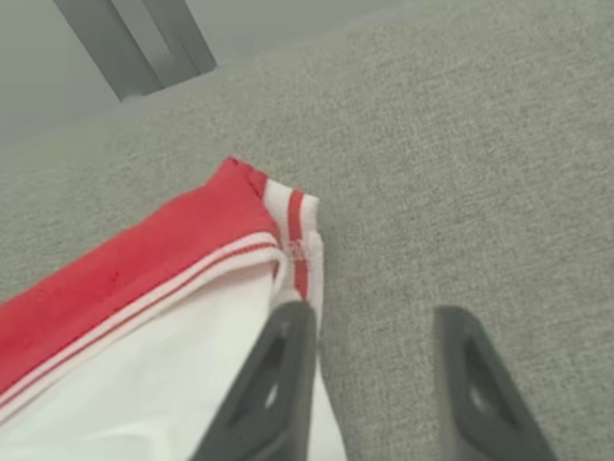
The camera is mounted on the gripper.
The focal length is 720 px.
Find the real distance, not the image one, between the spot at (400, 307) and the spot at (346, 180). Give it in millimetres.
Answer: ~57 mm
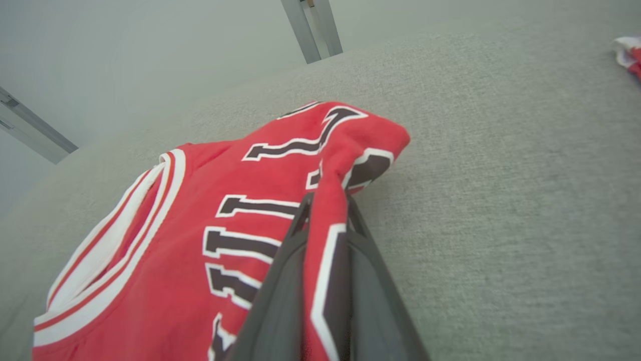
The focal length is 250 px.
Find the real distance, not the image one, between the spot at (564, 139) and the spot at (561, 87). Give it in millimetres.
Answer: ~49 mm
